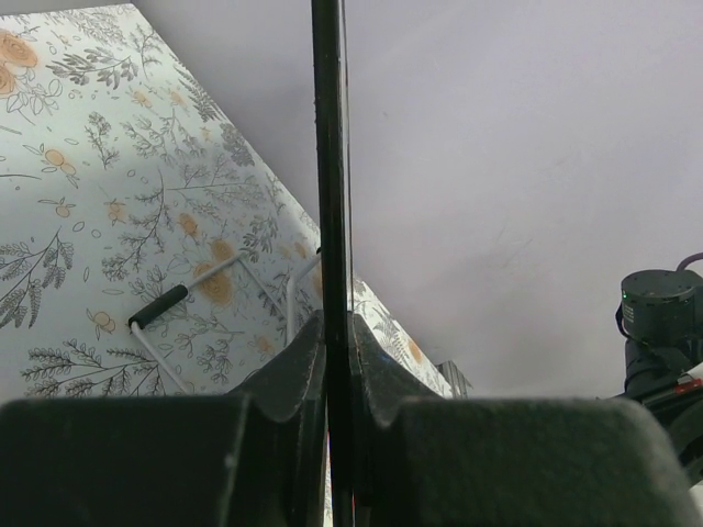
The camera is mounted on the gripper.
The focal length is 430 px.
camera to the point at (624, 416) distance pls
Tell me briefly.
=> The point at (624, 416) has a depth from the camera of 34 millimeters.
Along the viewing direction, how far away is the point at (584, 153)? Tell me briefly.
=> From the lens, the point at (584, 153) is about 560 millimeters away.
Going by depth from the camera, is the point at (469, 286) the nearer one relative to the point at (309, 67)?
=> no
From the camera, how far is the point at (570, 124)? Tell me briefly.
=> The point at (570, 124) lies at roughly 542 millimeters from the camera.
